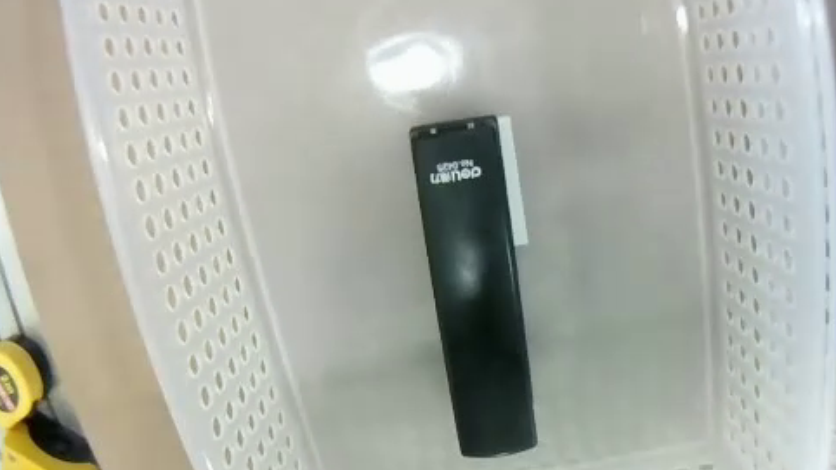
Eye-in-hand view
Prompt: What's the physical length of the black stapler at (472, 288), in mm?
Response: approx. 115 mm

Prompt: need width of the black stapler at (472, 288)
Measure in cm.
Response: approx. 2.8 cm

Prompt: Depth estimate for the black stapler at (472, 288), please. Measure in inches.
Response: approx. 8.2 in

